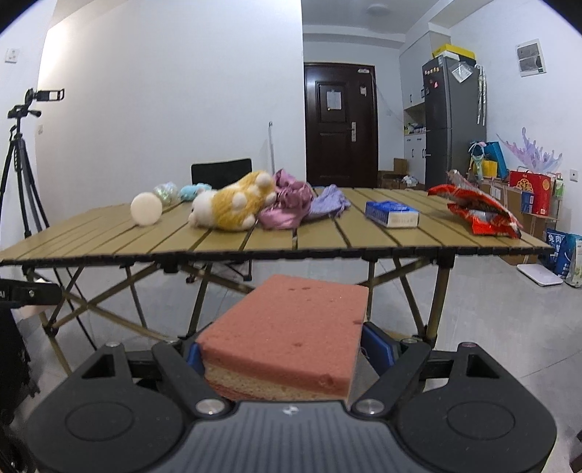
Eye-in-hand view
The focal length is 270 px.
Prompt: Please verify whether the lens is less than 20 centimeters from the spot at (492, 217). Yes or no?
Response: No.

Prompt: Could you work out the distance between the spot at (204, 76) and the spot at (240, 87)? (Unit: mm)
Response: Approximately 318 millimeters.

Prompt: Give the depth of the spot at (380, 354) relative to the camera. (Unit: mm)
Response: Depth: 96 millimeters.

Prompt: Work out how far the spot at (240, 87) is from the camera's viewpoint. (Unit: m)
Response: I'd say 1.780 meters.

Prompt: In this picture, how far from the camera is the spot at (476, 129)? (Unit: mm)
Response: Approximately 2228 millimeters.

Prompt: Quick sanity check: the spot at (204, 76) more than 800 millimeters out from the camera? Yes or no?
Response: Yes.

